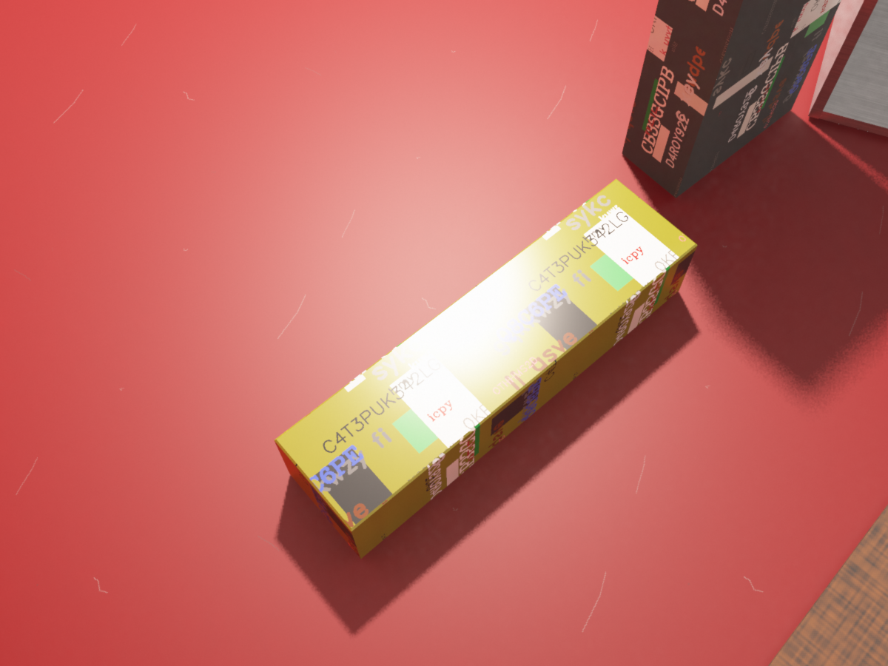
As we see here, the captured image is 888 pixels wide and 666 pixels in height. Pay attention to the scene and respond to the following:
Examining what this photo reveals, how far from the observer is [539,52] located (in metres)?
0.501

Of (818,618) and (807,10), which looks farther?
(807,10)

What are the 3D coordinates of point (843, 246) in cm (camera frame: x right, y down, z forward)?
(19.0, -4.1, 43.8)

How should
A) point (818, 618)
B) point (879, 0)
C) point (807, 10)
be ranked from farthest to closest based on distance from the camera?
point (879, 0) > point (807, 10) > point (818, 618)

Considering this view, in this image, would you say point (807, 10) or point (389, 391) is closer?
point (389, 391)

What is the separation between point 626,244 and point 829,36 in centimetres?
20.7

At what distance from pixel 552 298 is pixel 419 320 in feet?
0.230

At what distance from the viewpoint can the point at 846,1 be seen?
47.2cm

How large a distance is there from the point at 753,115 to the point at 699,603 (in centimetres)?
23.3

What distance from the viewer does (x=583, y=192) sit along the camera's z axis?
455mm

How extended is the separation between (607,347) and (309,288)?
0.140 meters

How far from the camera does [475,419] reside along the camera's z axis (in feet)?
1.165

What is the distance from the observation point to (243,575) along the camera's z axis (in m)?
0.366

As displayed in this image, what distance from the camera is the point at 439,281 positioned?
43.1 cm

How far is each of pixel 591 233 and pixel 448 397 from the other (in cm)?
9.9

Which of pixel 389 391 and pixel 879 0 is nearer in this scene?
pixel 389 391

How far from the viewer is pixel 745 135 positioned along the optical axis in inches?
18.01

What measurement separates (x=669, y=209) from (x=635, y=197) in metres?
0.052

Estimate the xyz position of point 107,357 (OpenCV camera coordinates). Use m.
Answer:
(-0.152, 0.011, 0.415)

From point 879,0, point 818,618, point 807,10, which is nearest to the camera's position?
point 818,618

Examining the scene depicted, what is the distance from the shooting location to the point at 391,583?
36.4 centimetres

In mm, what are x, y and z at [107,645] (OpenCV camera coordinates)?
(-130, 120, 354)

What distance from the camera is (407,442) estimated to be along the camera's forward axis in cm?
35.1
